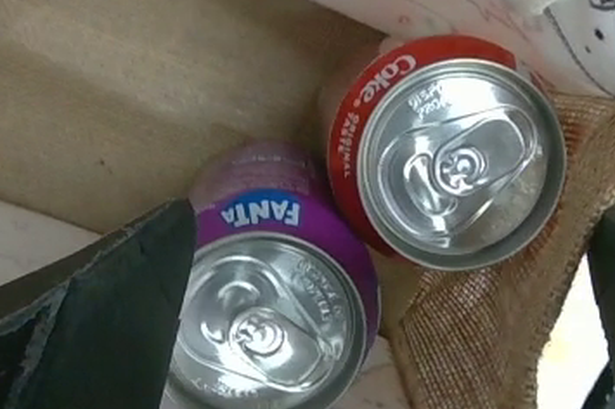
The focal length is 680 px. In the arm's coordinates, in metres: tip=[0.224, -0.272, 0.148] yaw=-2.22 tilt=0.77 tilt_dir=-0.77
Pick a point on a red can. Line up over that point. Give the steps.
Red can: pixel (444, 132)
Spot straight below the gripper: (383, 204)
Gap right in the image ≈ 0.015 m
Gap up in the image ≈ 0.018 m
Image right, in the arm's axes = (cos(yaw), sin(yaw)) = (cos(-2.22), sin(-2.22)) = (-0.605, -0.797)
Image up, in the arm's axes = (-sin(yaw), cos(yaw)) = (0.797, -0.605)
Move = gap right × image right + gap up × image up = 0.015 × (-0.605, -0.797) + 0.018 × (0.797, -0.605) = (0.005, -0.023) m
Goal = tip + move = (0.224, -0.272) + (0.005, -0.023) = (0.229, -0.295) m
Distance to move = √(0.005² + (-0.023)²) = 0.024 m
Lined up before moving (within 0.02 m)? 0.024 ≥ 0.02, so no
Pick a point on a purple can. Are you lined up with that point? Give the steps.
Purple can: pixel (283, 298)
Spot straight below the gripper: (383, 204)
Gap right in the image ≈ -0.025 m
Gap up in the image ≈ -0.023 m
Image right, in the arm's axes = (cos(yaw), sin(yaw)) = (cos(-2.22), sin(-2.22)) = (-0.605, -0.797)
Image up, in the arm's axes = (-sin(yaw), cos(yaw)) = (0.797, -0.605)
Move = gap right × image right + gap up × image up = -0.025 × (-0.605, -0.797) + (-0.023) × (0.797, -0.605) = (-0.003, 0.034) m
Goal = tip + move = (0.224, -0.272) + (-0.003, 0.034) = (0.221, -0.238) m
Distance to move = √((-0.003)² + 0.034²) = 0.034 m
Lined up (within 0.02 m)? 0.034 ≥ 0.02, so no
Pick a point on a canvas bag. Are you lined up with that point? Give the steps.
Canvas bag: pixel (472, 383)
Spot straight below the gripper: (383, 204)
Gap right in the image ≈ 0.028 m
Gap up in the image ≈ -0.059 m
Image right, in the arm's axes = (cos(yaw), sin(yaw)) = (cos(-2.22), sin(-2.22)) = (-0.605, -0.797)
Image up, in the arm's axes = (-sin(yaw), cos(yaw)) = (0.797, -0.605)
Move = gap right × image right + gap up × image up = 0.028 × (-0.605, -0.797) + (-0.059) × (0.797, -0.605) = (-0.064, 0.013) m
Goal = tip + move = (0.224, -0.272) + (-0.064, 0.013) = (0.160, -0.259) m
Distance to move = √((-0.064)² + 0.013²) = 0.065 m
Lined up (within 0.02 m)? 0.065 ≥ 0.02, so no
